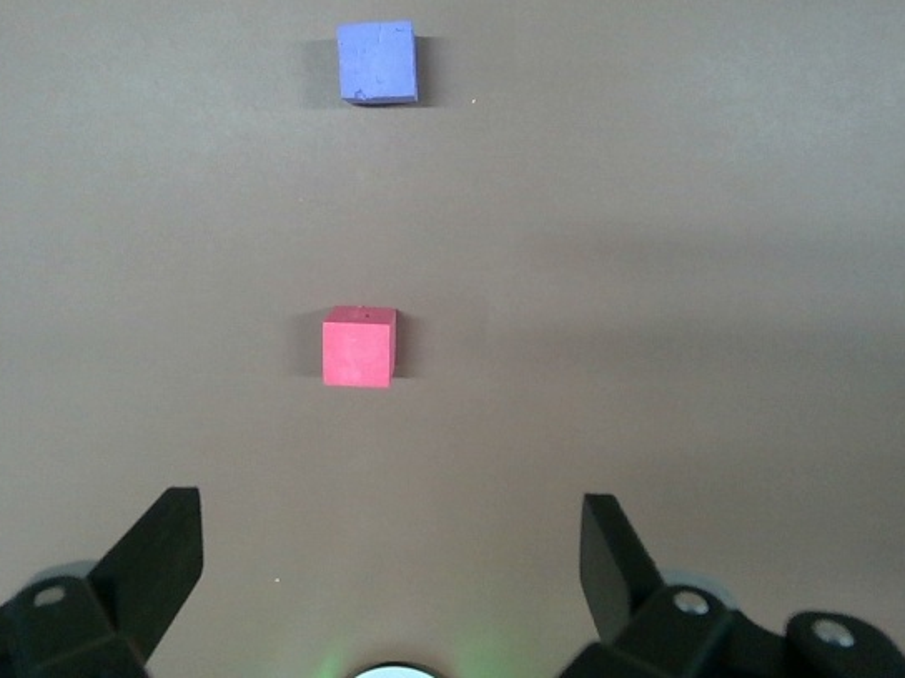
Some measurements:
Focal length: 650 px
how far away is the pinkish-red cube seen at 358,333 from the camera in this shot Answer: 22.2 inches
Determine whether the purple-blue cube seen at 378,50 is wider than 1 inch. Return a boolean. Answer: True
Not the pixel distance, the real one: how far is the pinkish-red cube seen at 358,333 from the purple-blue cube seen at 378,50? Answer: 9.3 inches
